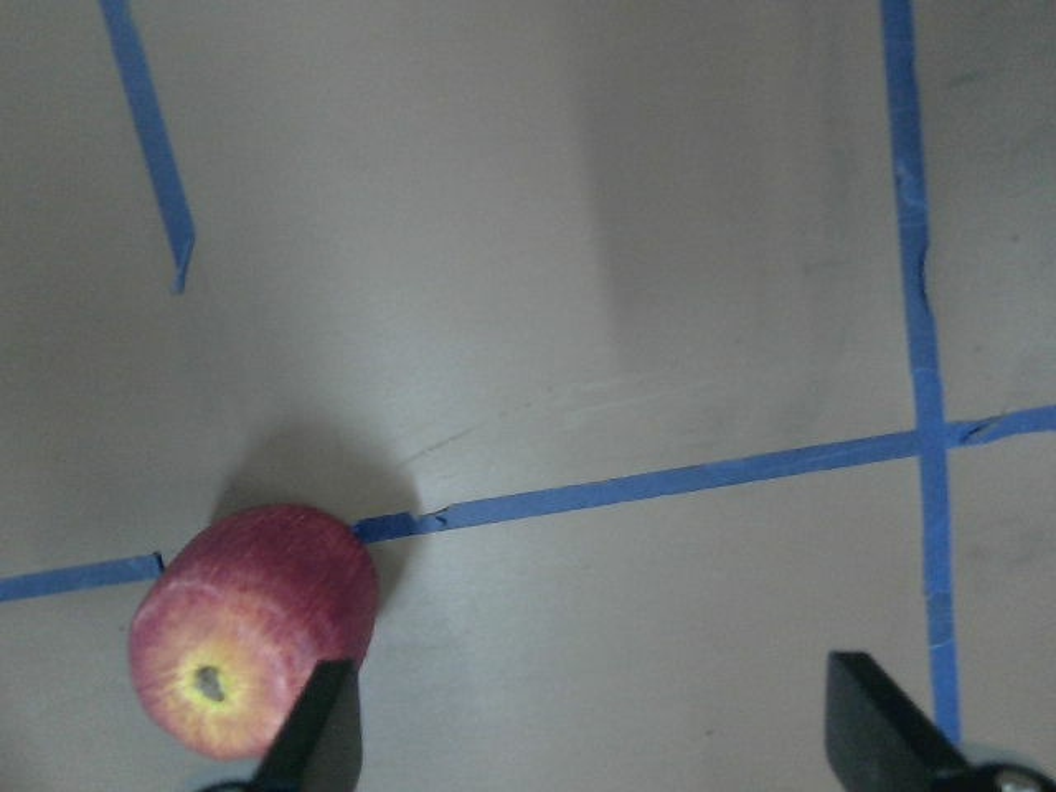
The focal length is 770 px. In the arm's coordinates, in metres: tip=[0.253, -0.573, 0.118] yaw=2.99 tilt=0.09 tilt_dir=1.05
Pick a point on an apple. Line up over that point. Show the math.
Apple: at (269, 594)
Spot straight below the gripper: (575, 489)
Gap right in the picture ≈ -0.093 m
Gap up in the picture ≈ -0.014 m
Picture right, in the arm's axes = (cos(yaw), sin(yaw)) = (cos(2.99), sin(2.99)) = (-0.989, 0.151)
Picture up, in the arm's axes = (-sin(yaw), cos(yaw)) = (-0.151, -0.989)
Move = gap right × picture right + gap up × picture up = -0.093 × (-0.989, 0.151) + (-0.014) × (-0.151, -0.989) = (0.094, 0.000) m
New position = tip + move = (0.253, -0.573) + (0.094, 0.000) = (0.347, -0.573) m
Distance to move = √(0.094² + 0.000²) = 0.094 m
Lined up to begin with (within 0.02 m)? 0.094 ≥ 0.02, so no
